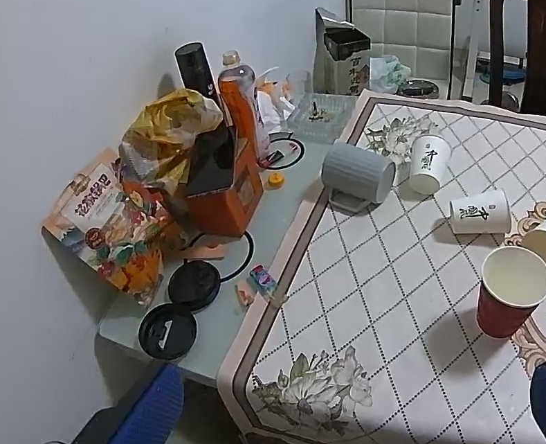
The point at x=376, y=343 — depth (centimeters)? 54.2 centimeters
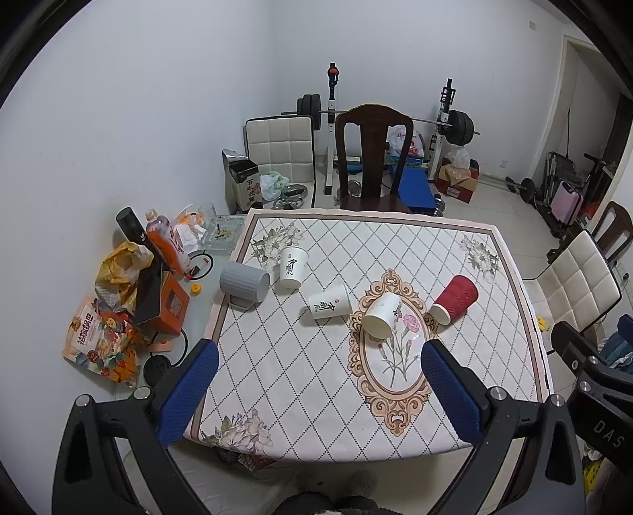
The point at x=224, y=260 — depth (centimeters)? 70.9 centimeters
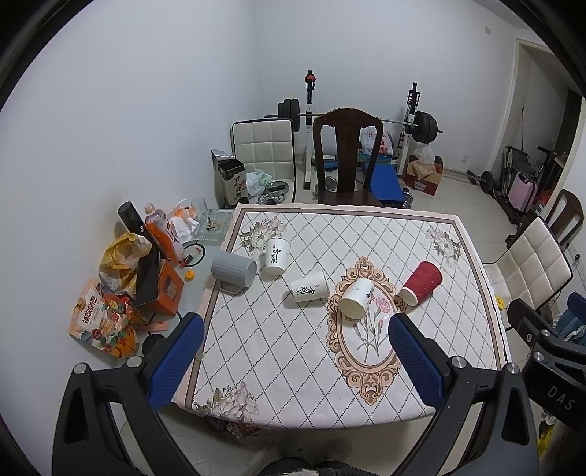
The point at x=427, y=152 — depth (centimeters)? 184.8 centimeters
